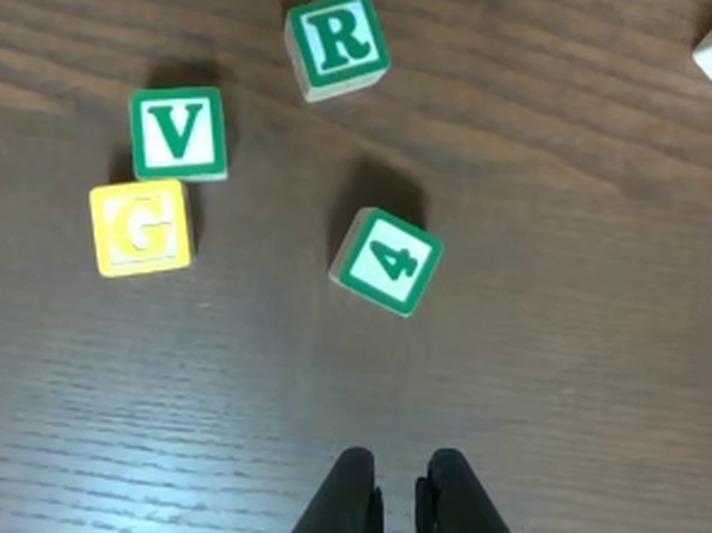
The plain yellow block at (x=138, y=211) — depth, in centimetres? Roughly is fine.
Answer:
Looks like 26 cm.
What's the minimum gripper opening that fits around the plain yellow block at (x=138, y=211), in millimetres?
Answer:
I'd put it at 30 mm.
